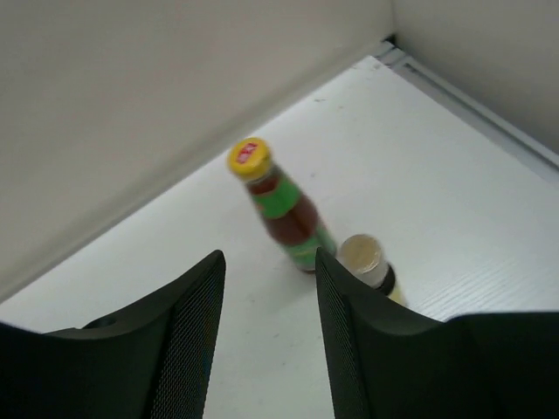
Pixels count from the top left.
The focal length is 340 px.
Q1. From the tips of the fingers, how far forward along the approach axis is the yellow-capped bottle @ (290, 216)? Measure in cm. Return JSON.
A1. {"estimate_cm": 11}

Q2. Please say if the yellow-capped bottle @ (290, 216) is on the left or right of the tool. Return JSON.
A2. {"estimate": "right"}

